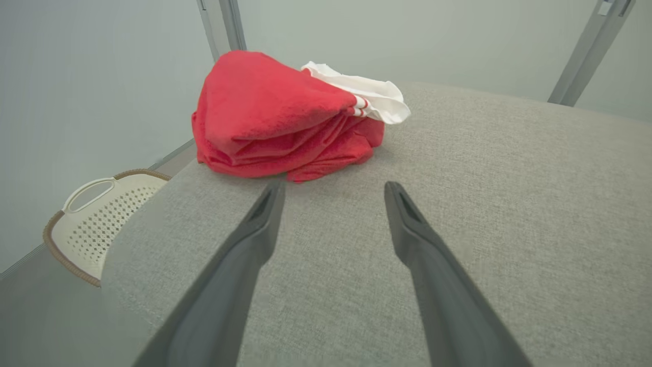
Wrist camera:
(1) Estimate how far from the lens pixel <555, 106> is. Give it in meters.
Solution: 0.35 meters.
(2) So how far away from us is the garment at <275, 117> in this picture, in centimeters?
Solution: The depth is 19 centimeters.
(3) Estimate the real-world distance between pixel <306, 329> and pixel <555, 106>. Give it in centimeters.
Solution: That's roughly 44 centimeters.
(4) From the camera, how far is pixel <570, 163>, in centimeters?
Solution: It's about 25 centimeters away.
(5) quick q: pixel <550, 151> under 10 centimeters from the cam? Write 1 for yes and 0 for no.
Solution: 0
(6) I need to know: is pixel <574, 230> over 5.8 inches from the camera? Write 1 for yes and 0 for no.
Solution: 1
